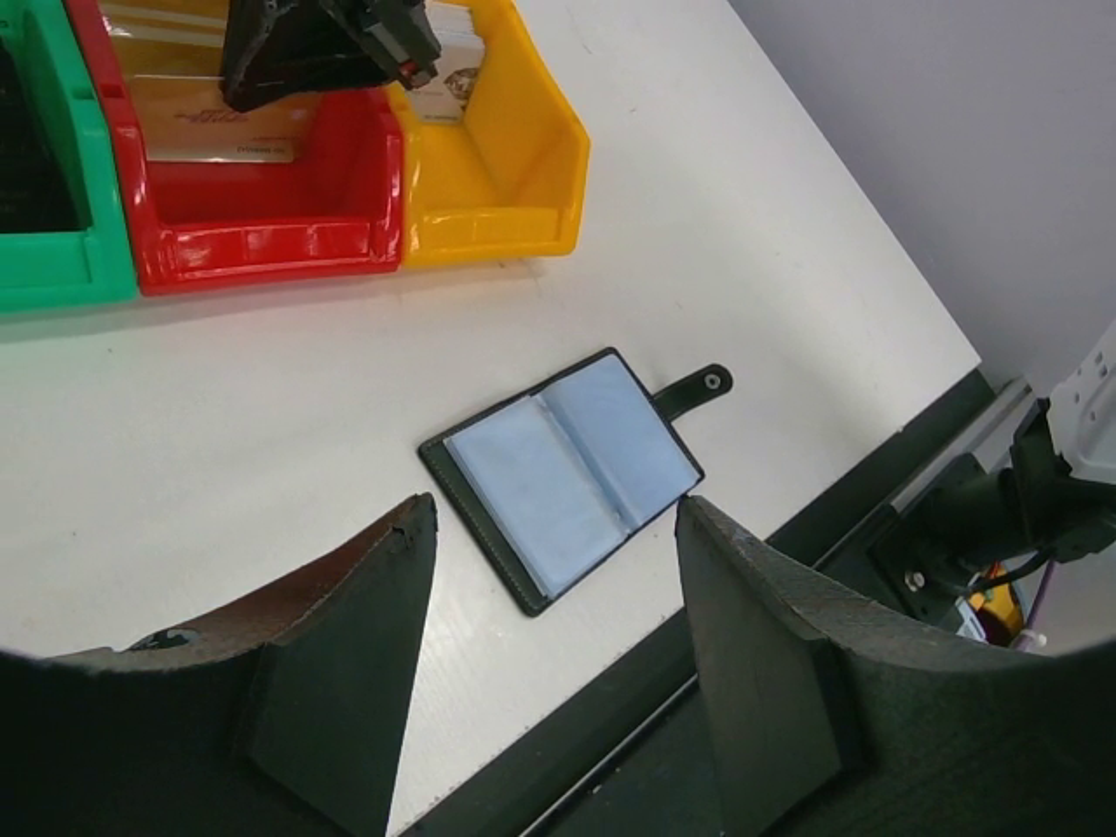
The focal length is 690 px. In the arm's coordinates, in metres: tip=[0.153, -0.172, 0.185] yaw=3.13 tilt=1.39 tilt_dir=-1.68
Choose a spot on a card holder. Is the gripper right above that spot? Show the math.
Card holder: at (564, 469)
Going straight down, the gripper lands at: (357, 641)
Offset right in the picture ≈ 0.097 m
Offset up in the picture ≈ 0.099 m
Picture right, in the arm's axes = (cos(yaw), sin(yaw)) = (cos(3.13), sin(3.13)) = (-1.000, 0.012)
Picture up, in the arm's axes = (-sin(yaw), cos(yaw)) = (-0.012, -1.000)
Move = offset right × picture right + offset up × picture up = 0.097 × (-1.000, 0.012) + 0.099 × (-0.012, -1.000) = (-0.098, -0.098) m
New position = tip + move = (0.153, -0.172) + (-0.098, -0.098) = (0.055, -0.270) m
Length of the move = √((-0.098)² + (-0.098)²) = 0.139 m
Lined up (within 0.02 m)? 0.139 ≥ 0.02, so no
